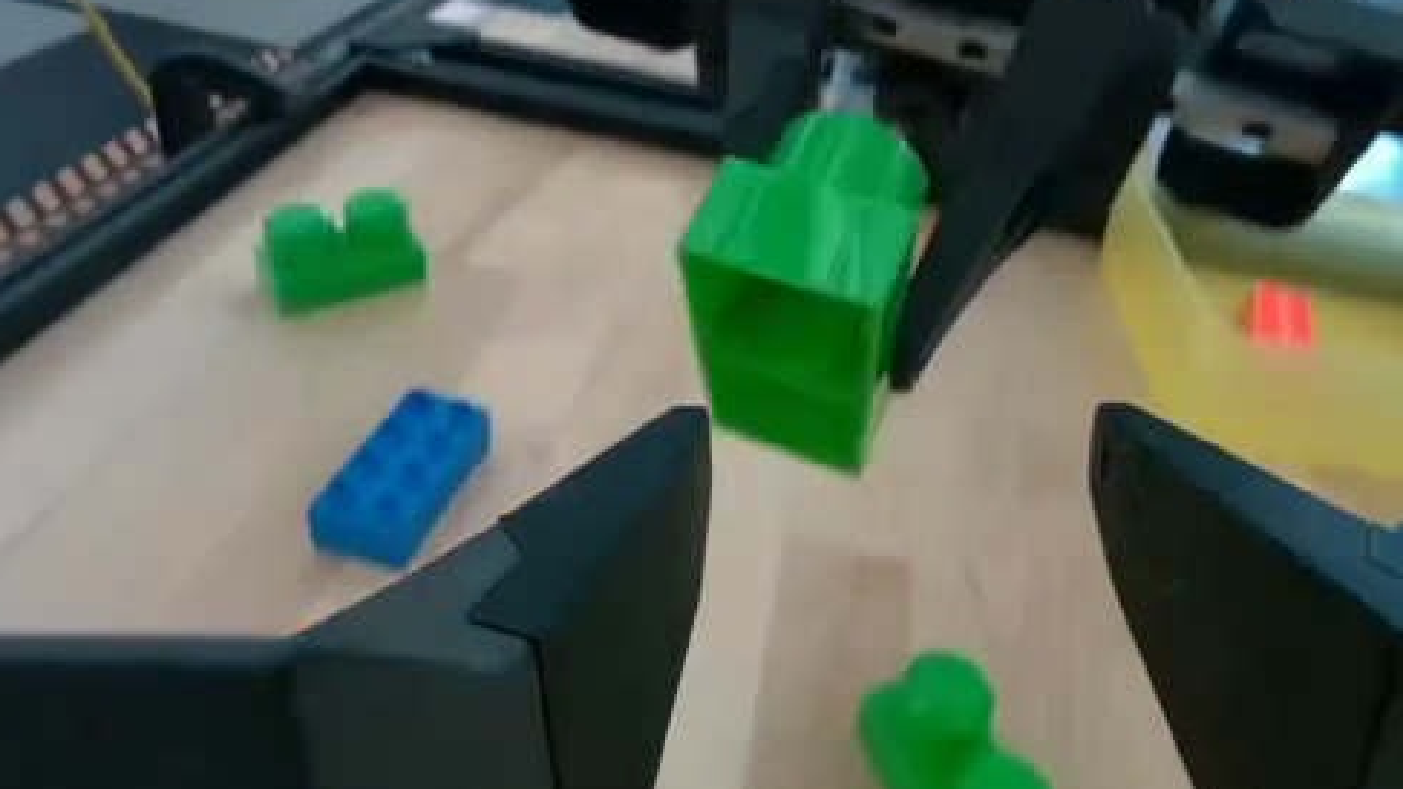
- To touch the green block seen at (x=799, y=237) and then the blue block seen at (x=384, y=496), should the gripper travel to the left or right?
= left
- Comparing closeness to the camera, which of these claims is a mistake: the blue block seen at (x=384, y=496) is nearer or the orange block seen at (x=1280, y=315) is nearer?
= the orange block is nearer
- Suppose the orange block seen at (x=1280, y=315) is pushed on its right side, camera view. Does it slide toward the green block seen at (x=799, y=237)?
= yes
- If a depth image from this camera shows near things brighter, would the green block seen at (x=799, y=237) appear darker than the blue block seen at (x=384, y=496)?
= no
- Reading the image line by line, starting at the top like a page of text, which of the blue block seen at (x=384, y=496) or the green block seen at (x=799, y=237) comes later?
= the blue block
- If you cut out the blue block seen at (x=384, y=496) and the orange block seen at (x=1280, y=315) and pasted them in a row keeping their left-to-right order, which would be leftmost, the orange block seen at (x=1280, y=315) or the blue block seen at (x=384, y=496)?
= the blue block
